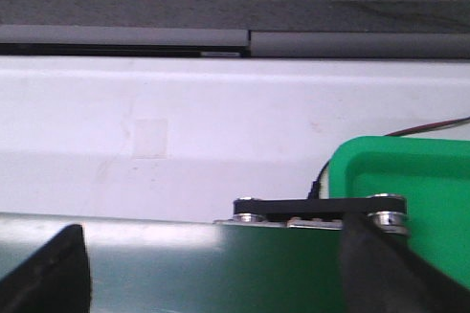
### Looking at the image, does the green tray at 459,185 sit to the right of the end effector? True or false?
True

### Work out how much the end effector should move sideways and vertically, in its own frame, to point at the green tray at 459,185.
Right by 7.8 in, down by 4.2 in

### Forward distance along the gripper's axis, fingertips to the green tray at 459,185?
9.7 in

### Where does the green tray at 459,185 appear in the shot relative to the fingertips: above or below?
Above

